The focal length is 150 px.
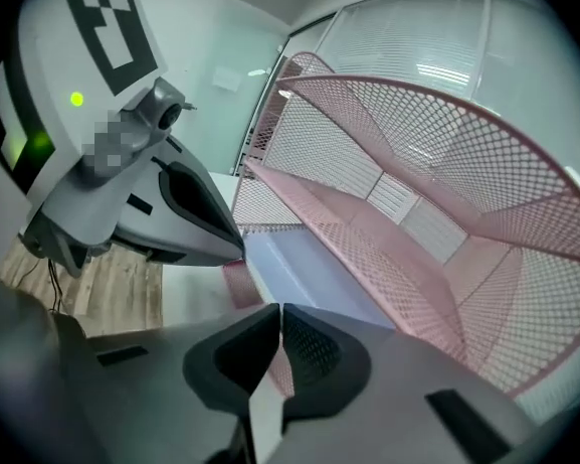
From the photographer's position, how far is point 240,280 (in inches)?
8.27

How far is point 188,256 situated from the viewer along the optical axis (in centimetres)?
8.1

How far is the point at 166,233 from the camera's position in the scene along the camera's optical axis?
63mm

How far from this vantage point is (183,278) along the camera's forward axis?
0.172 metres

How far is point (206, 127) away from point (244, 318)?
6.928ft

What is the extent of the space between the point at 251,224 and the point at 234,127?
205.9cm

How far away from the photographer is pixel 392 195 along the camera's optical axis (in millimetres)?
489

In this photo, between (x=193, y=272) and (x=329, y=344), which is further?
(x=193, y=272)

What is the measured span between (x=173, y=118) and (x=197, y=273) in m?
0.189

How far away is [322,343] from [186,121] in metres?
2.124

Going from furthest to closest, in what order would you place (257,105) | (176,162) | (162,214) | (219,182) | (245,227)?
1. (257,105)
2. (219,182)
3. (245,227)
4. (176,162)
5. (162,214)

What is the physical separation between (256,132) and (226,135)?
2.053 metres

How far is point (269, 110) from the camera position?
0.383 ft

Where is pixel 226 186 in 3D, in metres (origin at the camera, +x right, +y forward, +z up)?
(-0.207, 0.463, 0.149)

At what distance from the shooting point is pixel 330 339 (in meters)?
0.064

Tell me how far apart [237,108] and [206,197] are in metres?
2.100

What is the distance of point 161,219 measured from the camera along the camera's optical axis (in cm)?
6.1

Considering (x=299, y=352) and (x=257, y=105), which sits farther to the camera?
(x=257, y=105)

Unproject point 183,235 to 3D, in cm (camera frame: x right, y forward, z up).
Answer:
(-5.8, 7.2, -0.2)

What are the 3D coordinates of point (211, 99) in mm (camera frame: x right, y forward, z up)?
(-873, 1260, 1510)

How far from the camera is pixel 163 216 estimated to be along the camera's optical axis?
63 millimetres

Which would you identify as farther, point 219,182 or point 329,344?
point 219,182

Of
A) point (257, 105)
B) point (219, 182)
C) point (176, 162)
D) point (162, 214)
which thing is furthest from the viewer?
point (257, 105)
